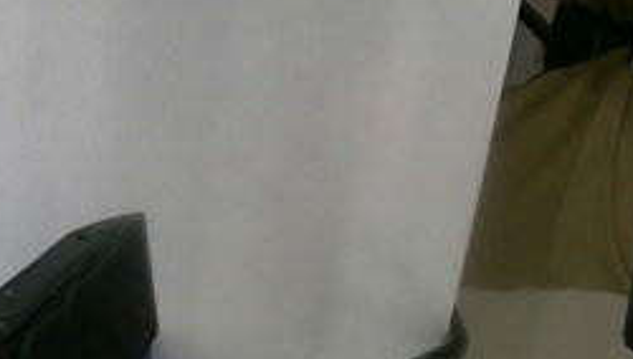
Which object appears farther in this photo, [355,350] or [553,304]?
[553,304]

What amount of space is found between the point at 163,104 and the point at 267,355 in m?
0.127

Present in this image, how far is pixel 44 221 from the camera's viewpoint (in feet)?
0.825

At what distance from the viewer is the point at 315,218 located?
25.2 centimetres

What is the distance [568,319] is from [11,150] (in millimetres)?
998

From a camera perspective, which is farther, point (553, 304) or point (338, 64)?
point (553, 304)

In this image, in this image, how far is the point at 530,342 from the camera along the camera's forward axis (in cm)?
100.1

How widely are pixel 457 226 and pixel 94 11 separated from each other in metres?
0.183

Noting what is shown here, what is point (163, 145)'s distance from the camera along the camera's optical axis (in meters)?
0.245

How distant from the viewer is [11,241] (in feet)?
0.831

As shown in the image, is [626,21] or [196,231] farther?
[626,21]

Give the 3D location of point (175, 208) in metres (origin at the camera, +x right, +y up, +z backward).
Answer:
(-0.063, -0.013, -0.251)

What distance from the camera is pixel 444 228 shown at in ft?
0.832

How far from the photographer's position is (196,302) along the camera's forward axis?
0.260 metres

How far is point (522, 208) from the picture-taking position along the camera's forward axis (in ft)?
1.204

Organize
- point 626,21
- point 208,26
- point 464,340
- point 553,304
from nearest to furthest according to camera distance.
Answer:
1. point 208,26
2. point 464,340
3. point 626,21
4. point 553,304

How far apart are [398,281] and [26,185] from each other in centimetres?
17.4

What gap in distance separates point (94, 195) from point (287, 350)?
0.115 meters

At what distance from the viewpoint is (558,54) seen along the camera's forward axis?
440mm

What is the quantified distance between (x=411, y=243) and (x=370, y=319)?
42 mm

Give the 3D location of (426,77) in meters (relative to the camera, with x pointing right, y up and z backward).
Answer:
(0.048, 0.044, -0.240)

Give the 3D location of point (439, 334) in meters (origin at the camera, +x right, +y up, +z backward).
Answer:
(0.060, -0.076, -0.264)

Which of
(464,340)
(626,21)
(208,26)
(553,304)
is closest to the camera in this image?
(208,26)
